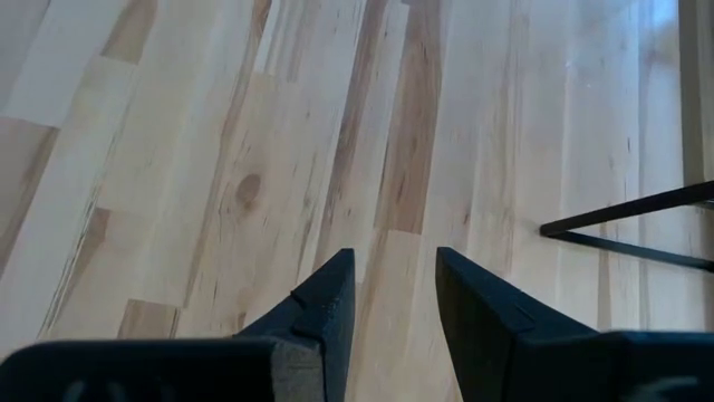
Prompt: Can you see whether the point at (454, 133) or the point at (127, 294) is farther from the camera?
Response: point at (454, 133)

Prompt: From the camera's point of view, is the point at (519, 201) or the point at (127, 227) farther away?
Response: point at (519, 201)

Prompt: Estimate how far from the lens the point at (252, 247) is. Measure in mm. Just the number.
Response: 297

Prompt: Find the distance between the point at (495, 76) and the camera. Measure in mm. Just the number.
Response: 368

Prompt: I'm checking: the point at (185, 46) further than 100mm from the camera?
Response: Yes.

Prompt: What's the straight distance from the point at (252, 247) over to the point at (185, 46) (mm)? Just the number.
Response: 190

